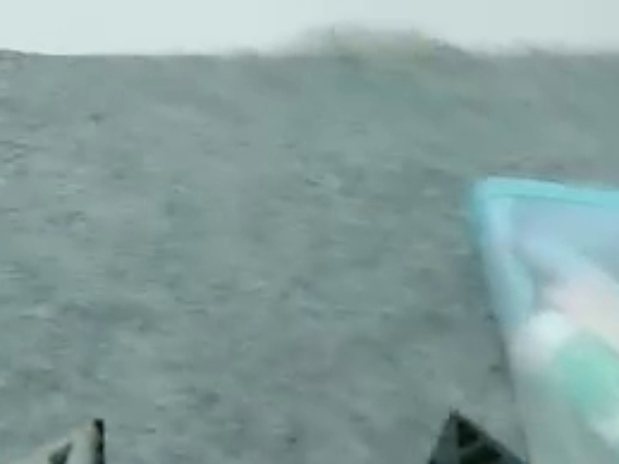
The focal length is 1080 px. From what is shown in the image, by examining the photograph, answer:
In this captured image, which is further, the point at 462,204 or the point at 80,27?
the point at 80,27

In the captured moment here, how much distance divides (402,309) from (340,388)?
0.134 ft

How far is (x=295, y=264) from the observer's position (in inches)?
13.79

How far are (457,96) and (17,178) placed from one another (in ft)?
0.59

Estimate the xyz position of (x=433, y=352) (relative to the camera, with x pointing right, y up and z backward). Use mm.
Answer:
(36, -36, -320)

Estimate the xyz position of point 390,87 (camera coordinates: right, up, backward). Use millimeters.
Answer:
(33, 59, -449)

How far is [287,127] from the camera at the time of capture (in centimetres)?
41.9

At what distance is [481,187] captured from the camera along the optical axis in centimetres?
39.1

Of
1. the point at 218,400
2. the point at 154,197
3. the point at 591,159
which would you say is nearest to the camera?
the point at 218,400

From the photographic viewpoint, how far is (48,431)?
285 millimetres

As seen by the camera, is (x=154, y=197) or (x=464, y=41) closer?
(x=154, y=197)

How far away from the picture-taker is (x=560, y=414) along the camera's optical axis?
0.993ft

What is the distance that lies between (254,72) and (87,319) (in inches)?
6.53

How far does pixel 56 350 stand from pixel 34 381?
0.044ft

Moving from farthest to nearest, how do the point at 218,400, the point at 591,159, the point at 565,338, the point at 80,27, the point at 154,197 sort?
the point at 80,27, the point at 591,159, the point at 154,197, the point at 565,338, the point at 218,400

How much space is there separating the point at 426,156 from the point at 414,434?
0.14 metres

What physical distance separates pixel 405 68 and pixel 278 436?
0.716ft

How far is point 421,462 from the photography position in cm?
28.5

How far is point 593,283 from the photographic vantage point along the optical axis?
0.35 metres

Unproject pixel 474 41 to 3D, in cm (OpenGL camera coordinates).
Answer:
(7.1, 8.2, -47.7)

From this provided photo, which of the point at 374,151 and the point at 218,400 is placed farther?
the point at 374,151

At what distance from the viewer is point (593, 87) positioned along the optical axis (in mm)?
456

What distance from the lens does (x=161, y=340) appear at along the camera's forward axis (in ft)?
1.04
